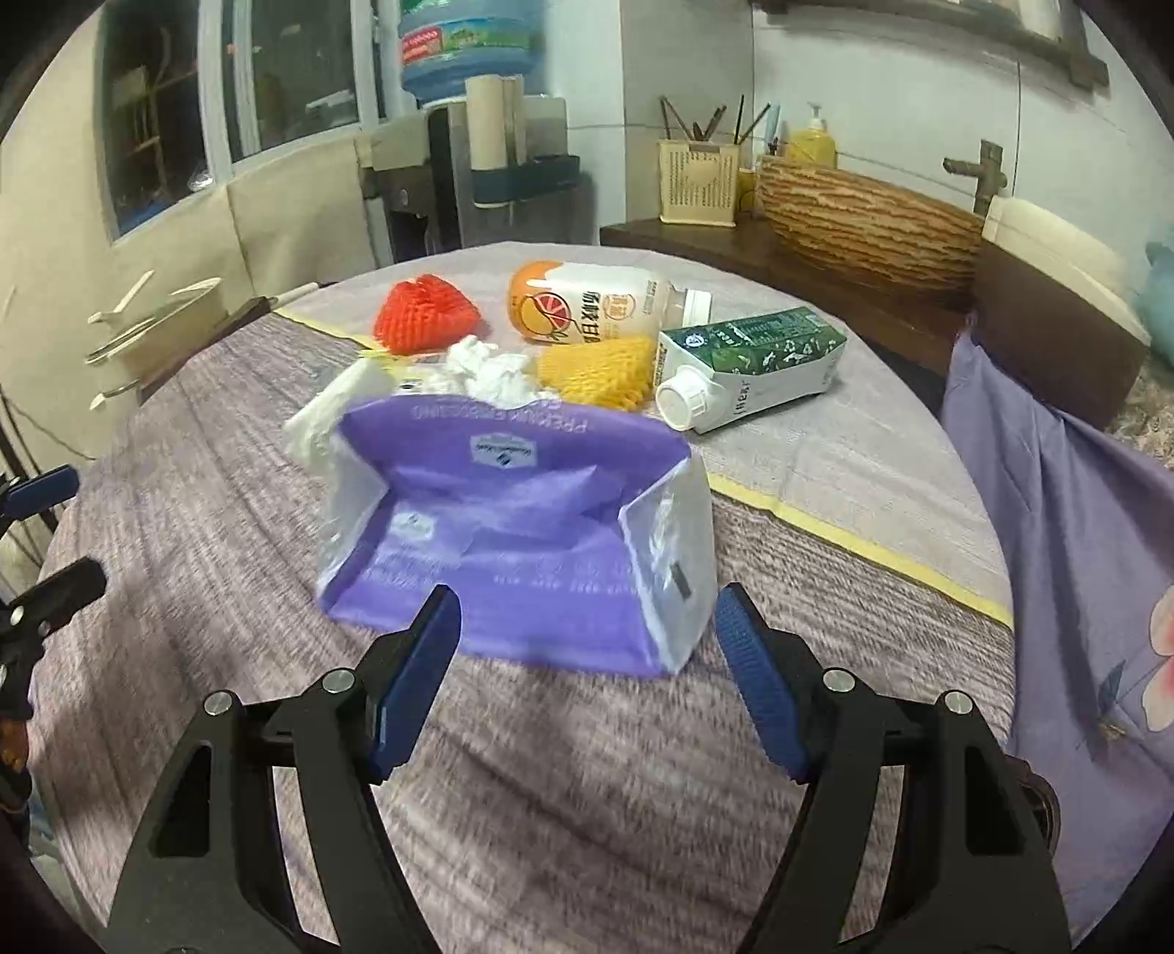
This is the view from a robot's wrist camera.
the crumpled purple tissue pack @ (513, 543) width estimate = 9.7cm
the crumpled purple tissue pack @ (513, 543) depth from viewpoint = 17.9cm
